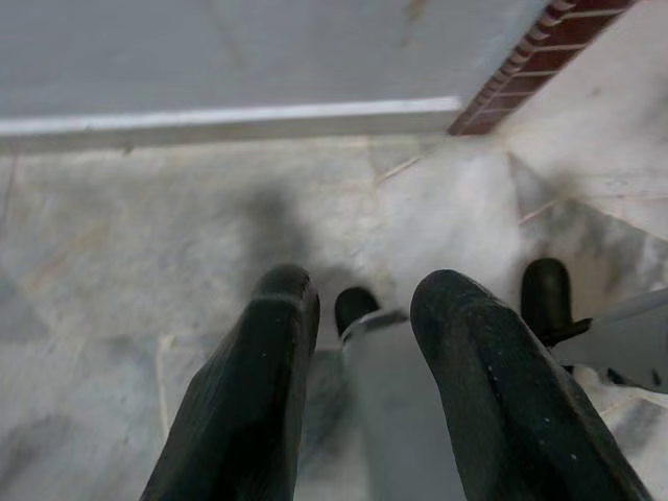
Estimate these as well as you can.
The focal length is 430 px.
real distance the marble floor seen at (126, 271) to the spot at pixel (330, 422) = 15.3 in
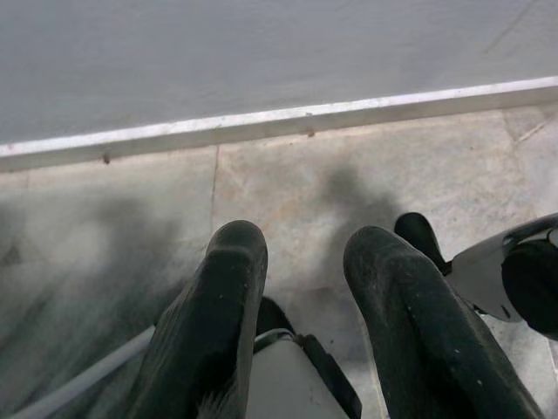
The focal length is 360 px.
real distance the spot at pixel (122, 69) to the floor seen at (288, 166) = 13.2 in
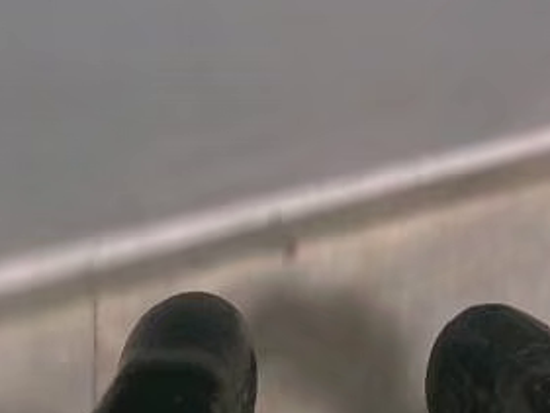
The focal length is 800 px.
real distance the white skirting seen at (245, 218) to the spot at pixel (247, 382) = 21.1 in
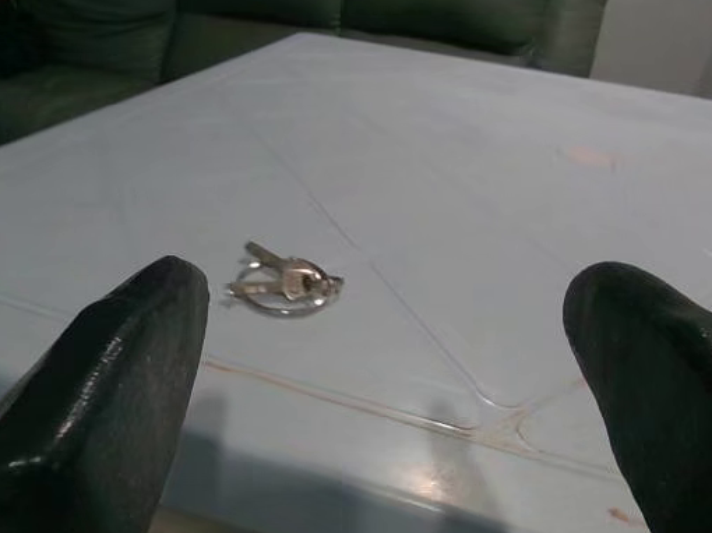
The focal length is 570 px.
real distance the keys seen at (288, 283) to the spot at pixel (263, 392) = 2.7 in
